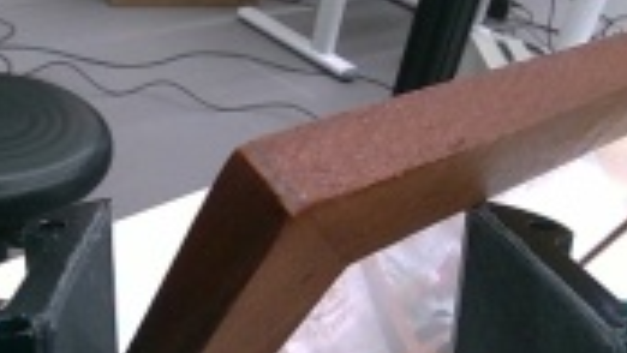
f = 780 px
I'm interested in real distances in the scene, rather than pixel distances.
> Please give distance of the spot at pixel (441, 52) from the spot at pixel (502, 37).
approx. 0.93 m
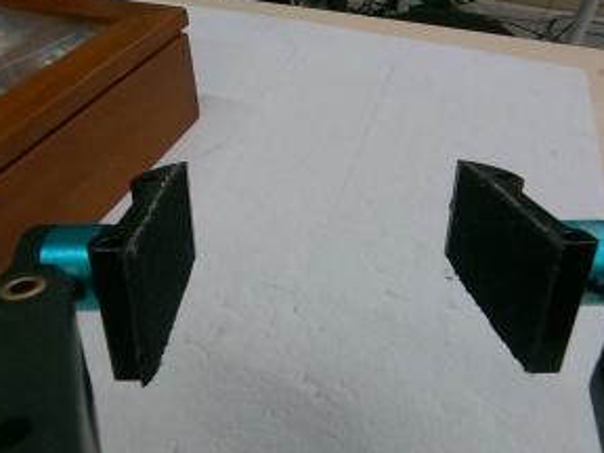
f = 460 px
> Please give distance of the spot at pixel (45, 105) from the spot at pixel (126, 89).
approx. 0.04 m
